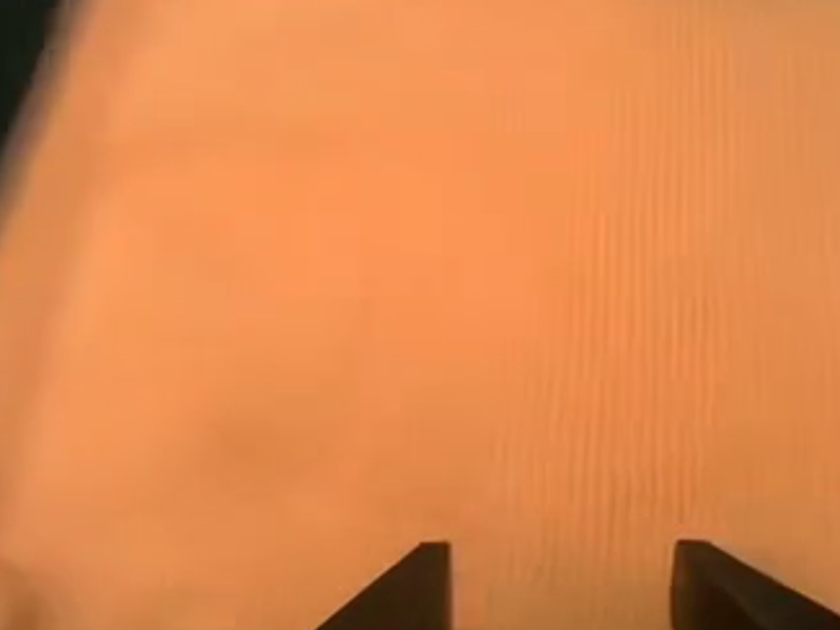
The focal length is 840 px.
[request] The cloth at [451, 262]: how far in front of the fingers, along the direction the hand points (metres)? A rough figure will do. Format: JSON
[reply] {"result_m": 0.05}
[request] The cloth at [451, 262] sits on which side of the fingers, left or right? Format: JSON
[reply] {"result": "left"}
